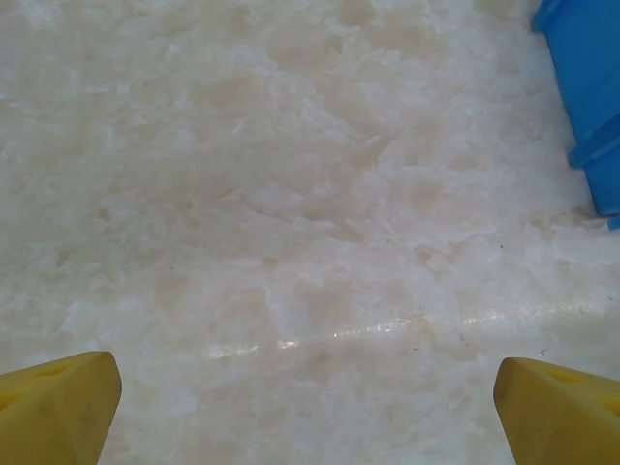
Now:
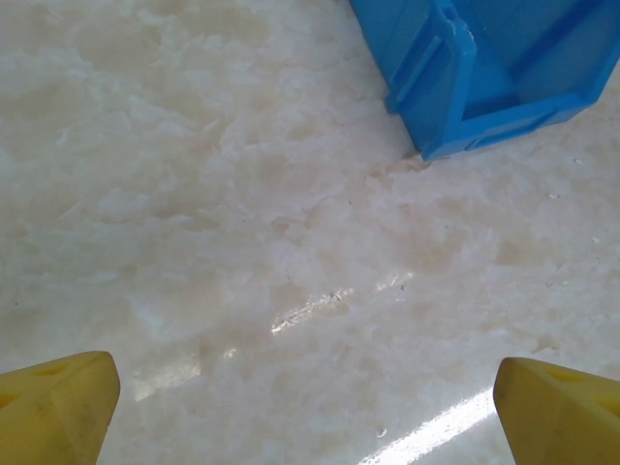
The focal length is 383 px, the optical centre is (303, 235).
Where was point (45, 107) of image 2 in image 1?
[228, 96]
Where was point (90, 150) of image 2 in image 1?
[259, 143]
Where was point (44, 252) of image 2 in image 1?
[202, 227]
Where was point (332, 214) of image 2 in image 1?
[480, 254]
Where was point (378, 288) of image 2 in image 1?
[515, 344]
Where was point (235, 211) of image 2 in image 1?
[381, 229]
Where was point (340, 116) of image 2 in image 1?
[509, 153]
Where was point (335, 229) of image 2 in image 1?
[480, 270]
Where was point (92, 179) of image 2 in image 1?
[255, 170]
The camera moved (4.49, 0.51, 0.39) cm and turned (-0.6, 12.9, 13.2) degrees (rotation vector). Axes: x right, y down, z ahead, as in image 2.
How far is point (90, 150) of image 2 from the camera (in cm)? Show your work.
In image 1: (259, 143)
Lens distortion: small
With the camera's turn undone = (259, 143) rotated by (0.6, -12.9, -13.2) degrees = (146, 157)
Disparity in x = 146 - 90 = 56 px
Pixels from centre = 146 - 303 = -157 px
Depth = (focal length * move right - pixels from centre * move ahead) / disparity = (383 * 4.49 - (-157) * 0.39) / 56 = (1719.67 - (-61.23)) / 56 = 1780.9 / 56 = 31.8 cm
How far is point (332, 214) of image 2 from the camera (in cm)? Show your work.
In image 1: (480, 254)
Lens distortion: small
With the camera's turn undone = (480, 254) rotated by (0.6, -12.9, -13.2) degrees = (384, 220)
Disparity in x = 384 - 332 = 52 px
Pixels from centre = 384 - 303 = 81 px
Depth = (focal length * move right - pixels from centre * move ahead) / disparity = (383 * 4.49 - 81 * 0.39) / 52 = (1719.67 - 31.59) / 52 = 1688.08 / 52 = 32.5 cm
